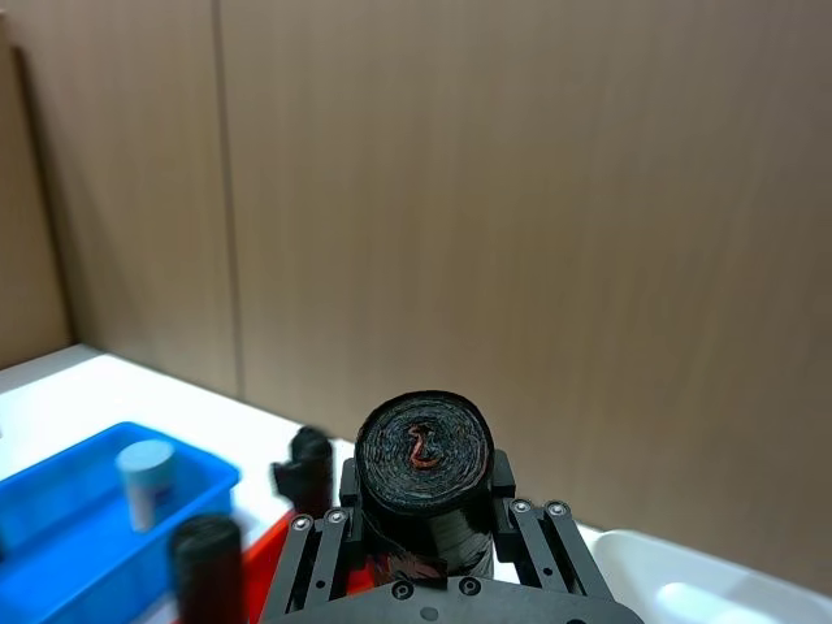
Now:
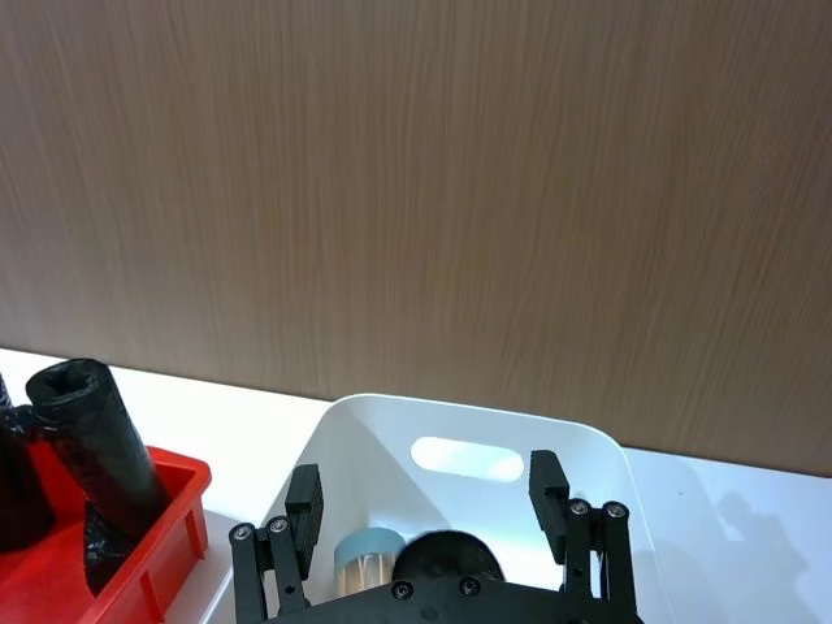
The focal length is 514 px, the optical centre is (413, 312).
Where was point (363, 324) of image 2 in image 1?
[591, 450]
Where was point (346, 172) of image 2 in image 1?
[603, 320]
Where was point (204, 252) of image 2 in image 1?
[456, 366]
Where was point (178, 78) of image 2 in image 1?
[469, 231]
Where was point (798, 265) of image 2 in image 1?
out of view
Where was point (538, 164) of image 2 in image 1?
[801, 338]
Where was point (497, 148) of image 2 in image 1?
[758, 319]
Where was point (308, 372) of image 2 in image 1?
[528, 482]
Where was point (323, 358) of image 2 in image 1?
[545, 472]
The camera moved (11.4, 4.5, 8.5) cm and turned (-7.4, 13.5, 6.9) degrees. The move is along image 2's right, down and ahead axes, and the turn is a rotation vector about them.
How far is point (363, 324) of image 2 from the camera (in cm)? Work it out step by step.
Same point in image 1: (591, 450)
Lens distortion: small
Corrected for the turn = (591, 450) rotated by (7.4, -13.5, -6.9) degrees = (471, 362)
Disparity in x = 471 − 363 = 108 px
Pixels from centre = 471 − 413 = 58 px
Depth = (focal length × move right − pixels from centre × move ahead) ÷ disparity = (514 × 11.4 − 58 × 8.5) ÷ 108 = (5859.6 − 493) ÷ 108 = 5366.6 ÷ 108 = 49.7 cm
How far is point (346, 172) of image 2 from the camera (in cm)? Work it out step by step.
Same point in image 1: (603, 320)
Lens distortion: small
Corrected for the turn = (603, 320) rotated by (7.4, -13.5, -6.9) degrees = (471, 240)
Disparity in x = 471 − 346 = 125 px
Pixels from centre = 471 − 413 = 58 px
Depth = (focal length × move right − pixels from centre × move ahead) ÷ disparity = (514 × 11.4 − 58 × 8.5) ÷ 125 = (5859.6 − 493) ÷ 125 = 5366.6 ÷ 125 = 42.9 cm
